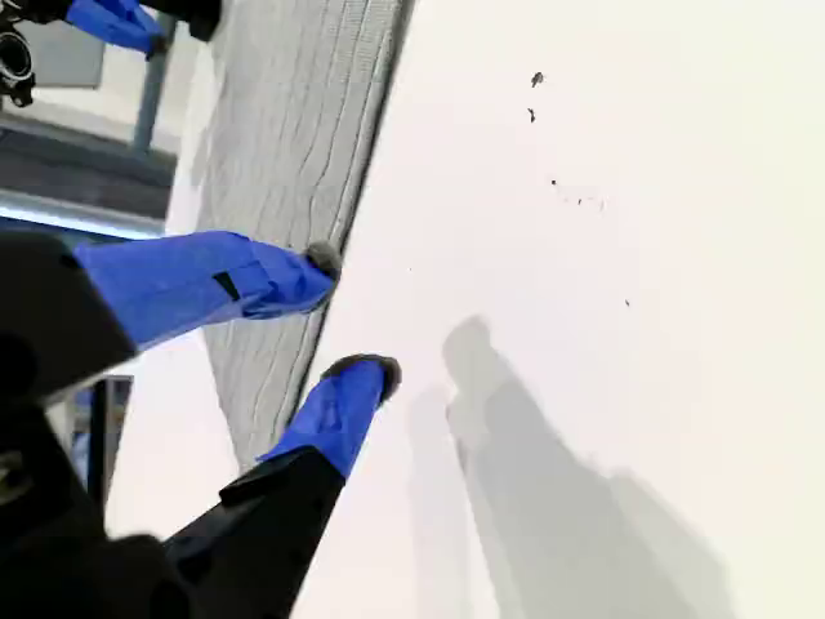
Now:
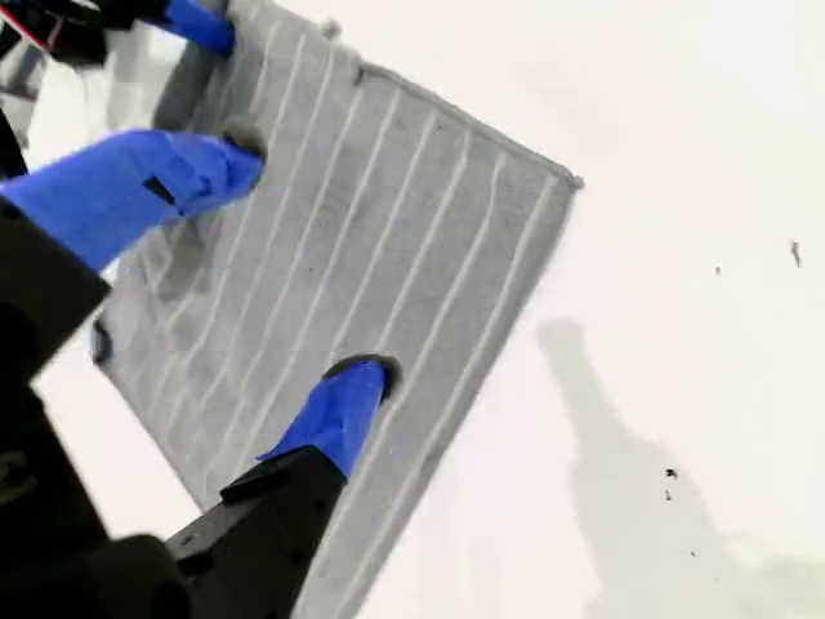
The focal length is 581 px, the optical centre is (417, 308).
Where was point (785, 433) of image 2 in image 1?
out of view
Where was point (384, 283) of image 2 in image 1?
[323, 64]
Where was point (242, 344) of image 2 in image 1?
[246, 210]
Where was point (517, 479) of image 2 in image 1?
[407, 204]
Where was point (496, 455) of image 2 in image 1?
[392, 189]
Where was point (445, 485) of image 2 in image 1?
[355, 256]
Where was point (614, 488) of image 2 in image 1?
[486, 147]
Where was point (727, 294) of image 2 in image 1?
out of view
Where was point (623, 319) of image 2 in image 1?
out of view
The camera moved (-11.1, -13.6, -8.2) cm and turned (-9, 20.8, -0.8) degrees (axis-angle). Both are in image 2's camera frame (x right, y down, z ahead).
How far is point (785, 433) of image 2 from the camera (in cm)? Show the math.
In image 1: out of view, so can't triangulate
Depth by eye ≈ 19.1 cm
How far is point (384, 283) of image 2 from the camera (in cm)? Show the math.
In image 1: (323, 64)
Lens distortion: small
Corrected for the turn = (323, 64) rotated by (9, -20.8, 0.8) degrees = (65, -103)
Shift in y = -103 − 283 = -386 px
Pixels from centre = -103 − 308 = -411 px
Depth = (focal length × move down − pixels from centre × move ahead) ÷ shift = (581 × (-13.6) − (-411) × (-8.2)) ÷ (-386) = (-7901.6 − 3370.2) ÷ (-386) = -11271.8 ÷ (-386) = 29.2 cm
